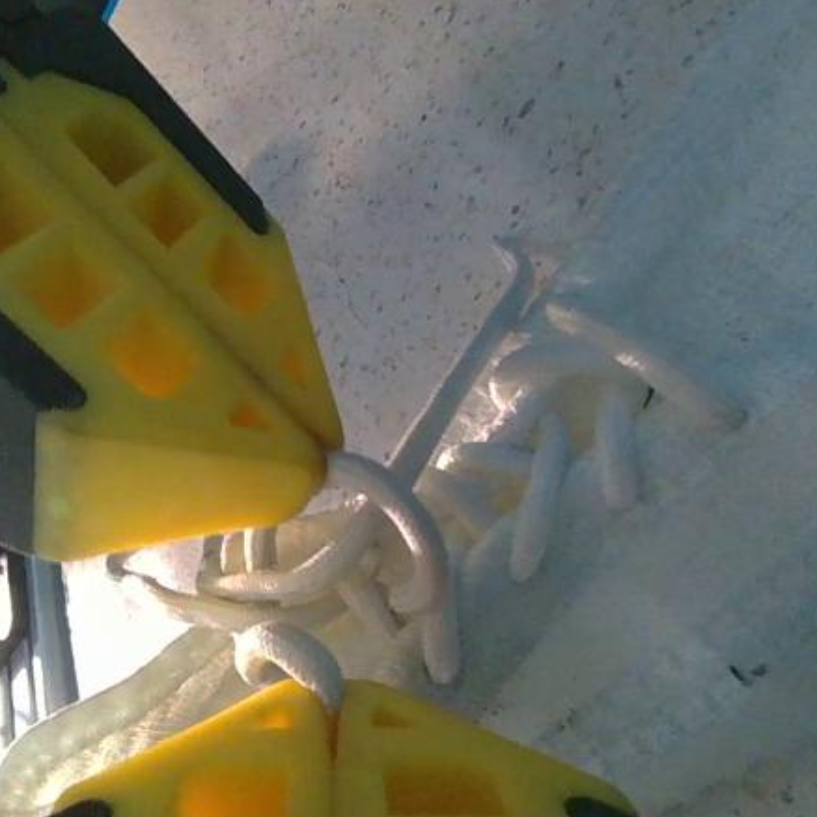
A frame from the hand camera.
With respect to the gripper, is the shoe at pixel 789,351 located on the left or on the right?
right

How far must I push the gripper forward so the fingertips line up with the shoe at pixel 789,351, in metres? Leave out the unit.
0.036

